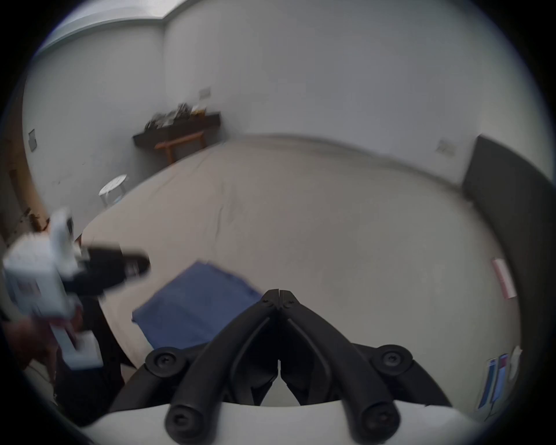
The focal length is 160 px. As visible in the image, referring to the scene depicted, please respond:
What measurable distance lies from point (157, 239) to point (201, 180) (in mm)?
352

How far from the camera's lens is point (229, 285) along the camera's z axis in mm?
297

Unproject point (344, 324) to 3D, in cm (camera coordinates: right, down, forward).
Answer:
(11.5, 17.5, 23.4)

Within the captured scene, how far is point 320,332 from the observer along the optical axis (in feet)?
0.209

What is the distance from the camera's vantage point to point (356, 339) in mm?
211

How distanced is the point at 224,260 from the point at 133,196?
0.683 m

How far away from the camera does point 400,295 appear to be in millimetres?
258

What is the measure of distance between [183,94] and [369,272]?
229.4 cm

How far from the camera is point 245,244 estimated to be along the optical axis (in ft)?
1.258

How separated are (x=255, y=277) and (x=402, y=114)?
1325mm

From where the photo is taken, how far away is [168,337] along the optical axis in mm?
206

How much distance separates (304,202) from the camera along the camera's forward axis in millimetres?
510

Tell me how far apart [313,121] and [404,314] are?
129.4 cm

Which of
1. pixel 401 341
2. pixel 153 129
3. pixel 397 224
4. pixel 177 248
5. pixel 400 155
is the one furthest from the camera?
pixel 153 129

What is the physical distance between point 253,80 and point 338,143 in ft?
2.939

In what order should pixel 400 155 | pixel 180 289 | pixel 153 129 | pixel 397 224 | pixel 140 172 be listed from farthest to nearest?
pixel 140 172
pixel 153 129
pixel 400 155
pixel 397 224
pixel 180 289

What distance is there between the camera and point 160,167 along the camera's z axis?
70.84 inches

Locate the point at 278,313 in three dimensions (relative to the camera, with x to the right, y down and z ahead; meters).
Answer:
(0.001, 0.052, 0.087)

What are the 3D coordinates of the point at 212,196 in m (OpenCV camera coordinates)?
(-0.234, -0.095, 0.555)

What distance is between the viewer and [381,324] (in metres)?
0.223

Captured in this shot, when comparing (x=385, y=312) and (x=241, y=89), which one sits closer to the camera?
(x=385, y=312)

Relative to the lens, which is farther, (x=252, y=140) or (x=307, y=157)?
(x=252, y=140)

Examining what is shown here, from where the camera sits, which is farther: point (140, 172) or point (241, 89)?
point (140, 172)
